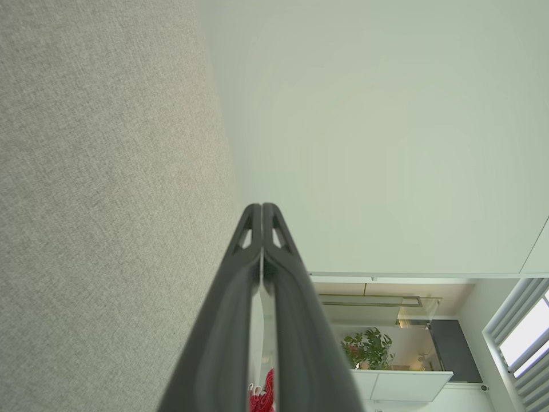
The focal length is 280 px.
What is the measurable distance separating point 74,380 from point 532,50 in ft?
2.777

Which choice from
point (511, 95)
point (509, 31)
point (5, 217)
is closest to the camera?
point (5, 217)

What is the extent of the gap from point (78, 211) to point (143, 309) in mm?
93

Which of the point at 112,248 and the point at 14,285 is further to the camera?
the point at 112,248

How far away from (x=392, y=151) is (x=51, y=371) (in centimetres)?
72.7

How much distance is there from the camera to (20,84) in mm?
109

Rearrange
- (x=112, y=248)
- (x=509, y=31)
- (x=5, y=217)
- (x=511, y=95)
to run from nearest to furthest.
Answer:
(x=5, y=217), (x=112, y=248), (x=509, y=31), (x=511, y=95)

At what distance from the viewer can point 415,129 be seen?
664 mm

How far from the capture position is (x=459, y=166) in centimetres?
70.5

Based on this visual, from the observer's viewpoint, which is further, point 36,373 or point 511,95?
point 511,95

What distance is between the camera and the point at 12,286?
0.371 ft

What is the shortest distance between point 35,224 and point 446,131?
30.03 inches

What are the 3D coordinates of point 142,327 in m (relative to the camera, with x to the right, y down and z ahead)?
(-0.095, 0.088, 0.195)

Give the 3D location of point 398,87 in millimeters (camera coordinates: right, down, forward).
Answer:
(269, -258, 615)

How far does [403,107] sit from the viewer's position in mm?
639

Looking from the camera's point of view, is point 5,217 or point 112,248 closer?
point 5,217

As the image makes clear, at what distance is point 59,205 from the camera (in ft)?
0.427

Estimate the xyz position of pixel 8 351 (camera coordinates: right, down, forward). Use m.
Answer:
(-0.121, 0.067, 0.114)

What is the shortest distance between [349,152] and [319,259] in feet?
1.279

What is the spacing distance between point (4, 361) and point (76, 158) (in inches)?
4.00

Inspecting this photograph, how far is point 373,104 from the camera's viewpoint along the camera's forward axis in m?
0.640

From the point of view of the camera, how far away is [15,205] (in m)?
0.111

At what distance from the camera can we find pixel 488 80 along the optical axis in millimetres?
590
